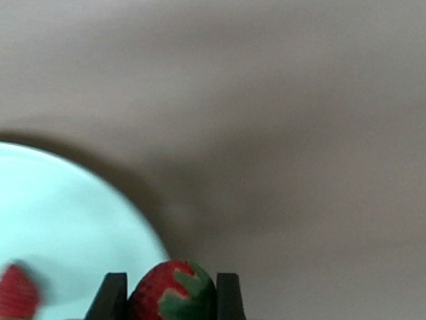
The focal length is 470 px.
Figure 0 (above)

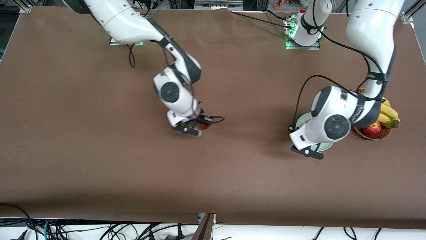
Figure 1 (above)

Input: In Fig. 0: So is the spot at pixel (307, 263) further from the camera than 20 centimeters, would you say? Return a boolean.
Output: true
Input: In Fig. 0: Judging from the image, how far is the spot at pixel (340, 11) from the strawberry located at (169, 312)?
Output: 17.1 centimeters
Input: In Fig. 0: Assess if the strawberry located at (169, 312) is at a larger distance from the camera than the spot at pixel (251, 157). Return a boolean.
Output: false
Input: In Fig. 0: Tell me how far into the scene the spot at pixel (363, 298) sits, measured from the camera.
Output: 30.5 centimeters
